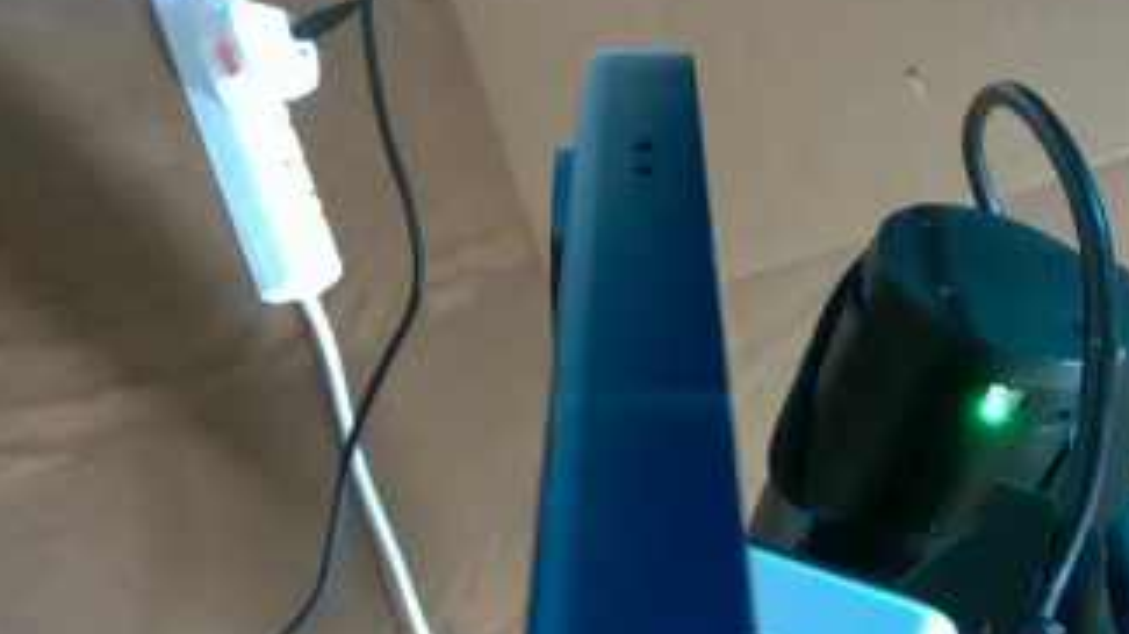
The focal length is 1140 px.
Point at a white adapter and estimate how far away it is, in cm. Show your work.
Position in the image: (242, 60)
Opposite edges: (195, 124), (316, 80)
Size in pixels = √((316 - 195)² + (124 - 80)²) = 129 px
Real size ≈ 6.8 cm
Distance from the camera = focal length · real size / size in pixels = 1140 · 6.8 / 129 = 60.1 cm
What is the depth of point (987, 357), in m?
0.226
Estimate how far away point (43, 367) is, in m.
0.453
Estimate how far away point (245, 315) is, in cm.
59.5
